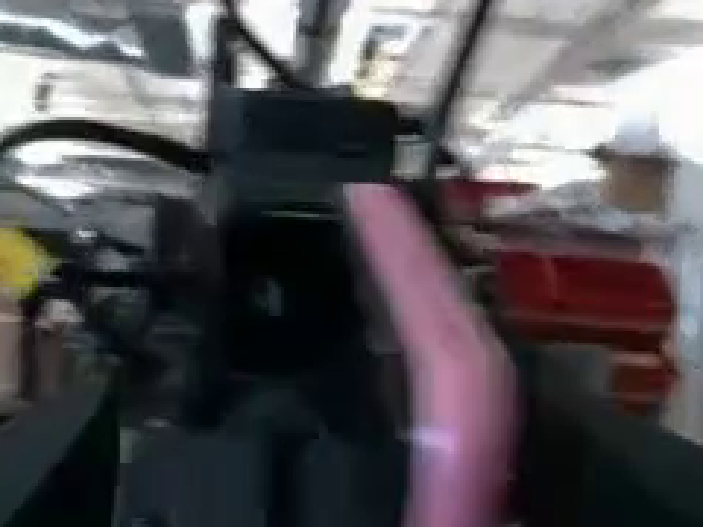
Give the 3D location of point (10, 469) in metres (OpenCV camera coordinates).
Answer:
(-0.028, 0.017, 0.075)

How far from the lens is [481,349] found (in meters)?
0.101

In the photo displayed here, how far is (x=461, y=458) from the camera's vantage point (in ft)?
0.313

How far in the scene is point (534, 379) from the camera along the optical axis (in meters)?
0.108

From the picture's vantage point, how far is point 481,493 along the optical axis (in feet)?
0.314

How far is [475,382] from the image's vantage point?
0.098m

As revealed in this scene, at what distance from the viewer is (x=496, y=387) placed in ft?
0.321

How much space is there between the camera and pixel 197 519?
188 millimetres

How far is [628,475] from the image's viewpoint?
0.278ft

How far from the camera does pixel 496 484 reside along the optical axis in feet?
0.317
